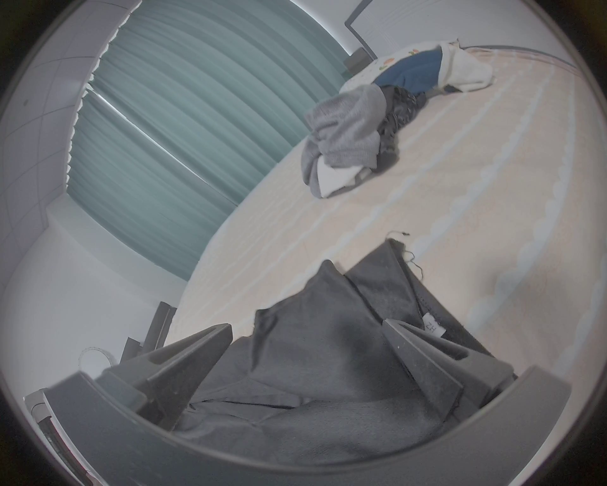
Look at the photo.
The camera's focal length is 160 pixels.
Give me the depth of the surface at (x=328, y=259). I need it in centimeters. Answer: 21.1 centimeters
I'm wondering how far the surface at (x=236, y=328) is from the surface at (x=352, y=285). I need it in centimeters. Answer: 24.2 centimeters
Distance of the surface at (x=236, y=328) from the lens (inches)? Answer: 10.8 inches
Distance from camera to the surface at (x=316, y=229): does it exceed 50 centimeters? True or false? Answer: false
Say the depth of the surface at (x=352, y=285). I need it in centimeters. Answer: 15.6 centimeters
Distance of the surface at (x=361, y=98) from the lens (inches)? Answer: 8.1 inches
